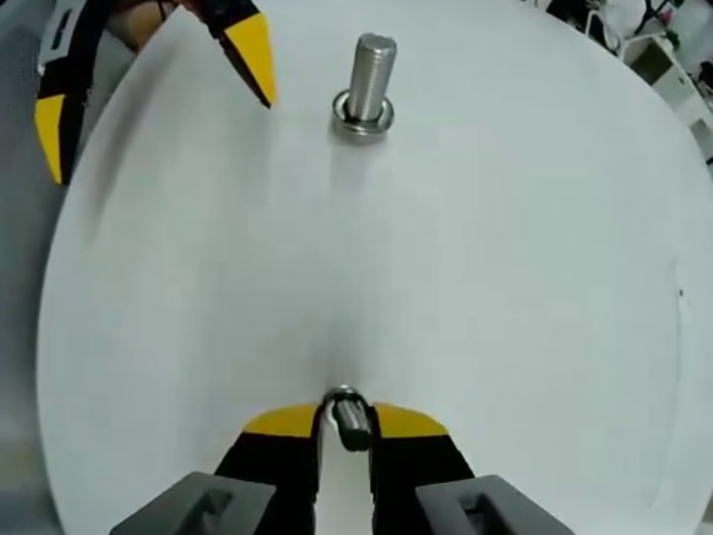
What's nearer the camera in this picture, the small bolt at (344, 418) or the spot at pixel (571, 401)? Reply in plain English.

Should be the small bolt at (344, 418).

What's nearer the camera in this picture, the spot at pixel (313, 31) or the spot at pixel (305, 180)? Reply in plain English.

Should be the spot at pixel (305, 180).

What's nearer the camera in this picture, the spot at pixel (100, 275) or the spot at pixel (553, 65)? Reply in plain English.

Should be the spot at pixel (100, 275).

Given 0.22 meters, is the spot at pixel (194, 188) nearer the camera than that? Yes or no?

Yes.

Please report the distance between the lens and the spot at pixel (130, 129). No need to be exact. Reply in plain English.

That's 0.16 meters.

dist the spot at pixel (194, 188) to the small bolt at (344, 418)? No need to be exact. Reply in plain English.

roughly 0.15 meters

